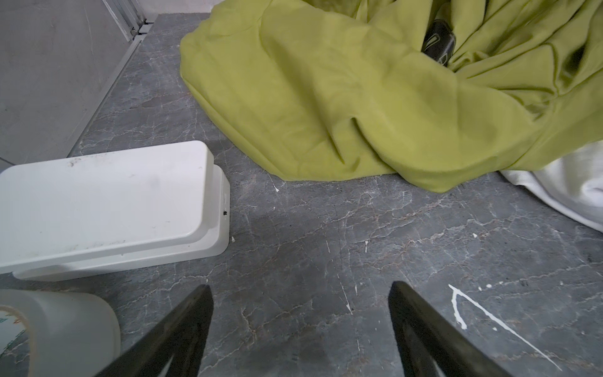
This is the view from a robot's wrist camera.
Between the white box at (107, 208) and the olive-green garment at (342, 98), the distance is 0.168 metres.
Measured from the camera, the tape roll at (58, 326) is 0.116 metres away.
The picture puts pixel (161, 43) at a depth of 0.307 metres.
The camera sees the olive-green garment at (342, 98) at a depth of 0.153 metres.
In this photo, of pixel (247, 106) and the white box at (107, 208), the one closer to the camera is the white box at (107, 208).
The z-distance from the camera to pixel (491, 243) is 0.167 metres.
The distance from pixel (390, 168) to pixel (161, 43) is 0.356 metres.
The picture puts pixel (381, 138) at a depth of 0.149 metres.
